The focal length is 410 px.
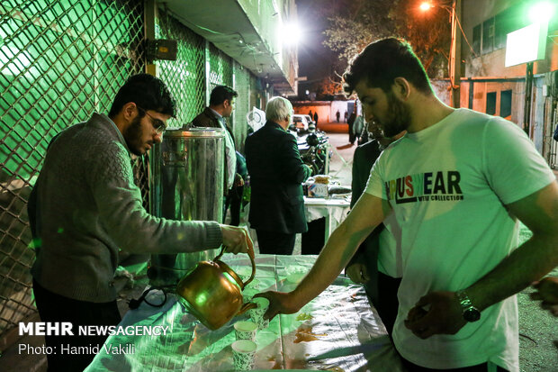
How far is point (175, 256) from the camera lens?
2.82 meters

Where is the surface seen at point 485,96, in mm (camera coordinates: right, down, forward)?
(10330, -4456, 20297)

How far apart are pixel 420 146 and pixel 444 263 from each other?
0.45m

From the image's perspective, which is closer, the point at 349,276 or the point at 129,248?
the point at 129,248

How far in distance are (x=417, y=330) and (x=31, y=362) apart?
9.47 feet

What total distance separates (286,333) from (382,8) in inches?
1008

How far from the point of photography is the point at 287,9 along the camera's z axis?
71.1 feet

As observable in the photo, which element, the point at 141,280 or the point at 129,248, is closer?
the point at 129,248

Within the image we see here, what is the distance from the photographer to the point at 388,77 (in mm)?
1691

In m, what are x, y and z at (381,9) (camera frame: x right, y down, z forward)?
(6.10, -10.53, 24.22)

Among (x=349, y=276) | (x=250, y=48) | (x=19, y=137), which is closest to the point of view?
(x=349, y=276)

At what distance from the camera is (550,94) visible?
14016 millimetres

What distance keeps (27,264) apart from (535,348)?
4.38 metres

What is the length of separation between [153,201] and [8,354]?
152 cm

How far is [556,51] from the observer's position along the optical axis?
1369 centimetres

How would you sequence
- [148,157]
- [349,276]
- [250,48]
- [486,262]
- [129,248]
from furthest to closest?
1. [250,48]
2. [148,157]
3. [349,276]
4. [129,248]
5. [486,262]

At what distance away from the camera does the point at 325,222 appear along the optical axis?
521 cm

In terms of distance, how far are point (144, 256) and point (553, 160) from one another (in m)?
15.0

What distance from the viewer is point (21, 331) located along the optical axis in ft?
10.1

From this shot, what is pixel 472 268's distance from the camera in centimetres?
145

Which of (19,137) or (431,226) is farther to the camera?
(19,137)

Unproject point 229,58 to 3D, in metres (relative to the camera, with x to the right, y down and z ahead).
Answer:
(-1.25, -3.19, 10.12)

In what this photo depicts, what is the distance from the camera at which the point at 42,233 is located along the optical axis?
2047mm
